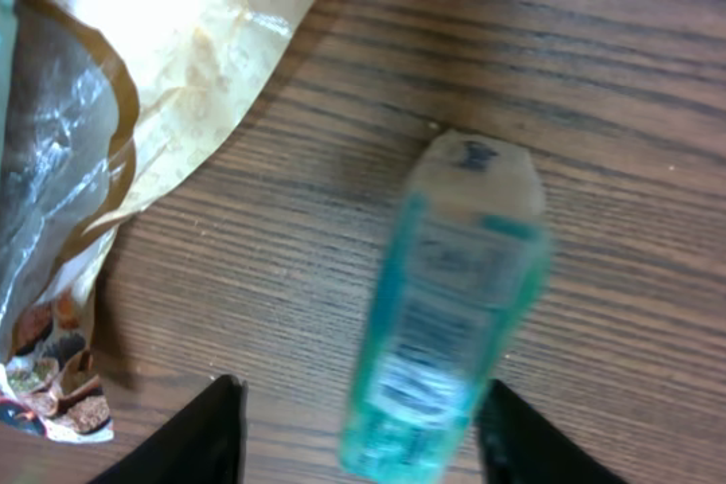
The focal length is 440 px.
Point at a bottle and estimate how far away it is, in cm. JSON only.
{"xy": [465, 262], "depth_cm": 7.2}
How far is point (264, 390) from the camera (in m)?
0.168
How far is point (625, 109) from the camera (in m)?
0.104
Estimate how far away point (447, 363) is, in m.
0.082
